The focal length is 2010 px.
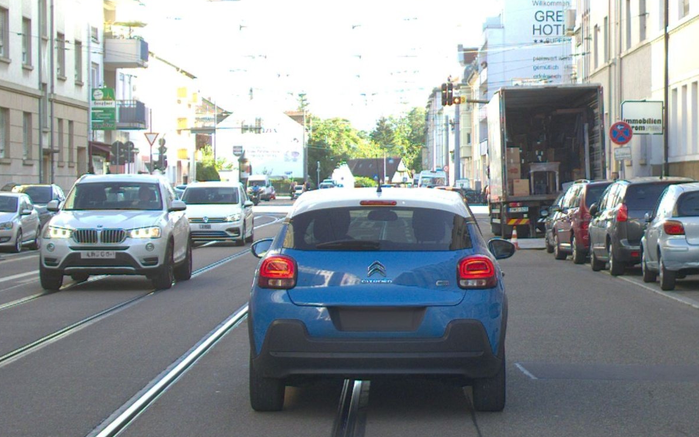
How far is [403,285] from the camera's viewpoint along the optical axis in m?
12.5

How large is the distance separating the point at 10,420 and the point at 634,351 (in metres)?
7.37

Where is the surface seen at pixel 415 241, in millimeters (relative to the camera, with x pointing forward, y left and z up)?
(12648, -412, -140)

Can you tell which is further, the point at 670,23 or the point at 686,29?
the point at 670,23

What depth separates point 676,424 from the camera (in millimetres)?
13134

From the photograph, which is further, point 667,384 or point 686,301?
point 686,301

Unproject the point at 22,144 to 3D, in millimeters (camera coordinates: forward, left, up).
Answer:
(66609, 10758, 2418)

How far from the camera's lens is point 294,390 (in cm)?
1302

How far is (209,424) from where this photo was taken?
12.8 metres

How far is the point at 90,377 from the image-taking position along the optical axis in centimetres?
1580

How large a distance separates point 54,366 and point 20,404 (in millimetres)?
2924

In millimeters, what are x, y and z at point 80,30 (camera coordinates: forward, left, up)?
(77038, 10237, 7096)

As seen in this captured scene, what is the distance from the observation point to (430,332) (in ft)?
40.4

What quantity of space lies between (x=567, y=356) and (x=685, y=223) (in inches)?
418

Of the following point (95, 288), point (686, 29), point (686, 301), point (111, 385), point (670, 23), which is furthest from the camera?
point (670, 23)

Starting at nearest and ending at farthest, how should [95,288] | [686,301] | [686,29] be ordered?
[686,301] → [95,288] → [686,29]

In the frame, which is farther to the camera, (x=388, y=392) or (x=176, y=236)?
(x=176, y=236)

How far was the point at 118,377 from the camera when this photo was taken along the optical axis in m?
15.8

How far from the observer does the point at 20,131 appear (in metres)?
64.7

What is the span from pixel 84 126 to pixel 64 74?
14.3ft

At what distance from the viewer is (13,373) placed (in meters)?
16.3

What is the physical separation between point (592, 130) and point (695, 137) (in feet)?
8.97

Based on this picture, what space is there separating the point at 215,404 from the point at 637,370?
4.22m
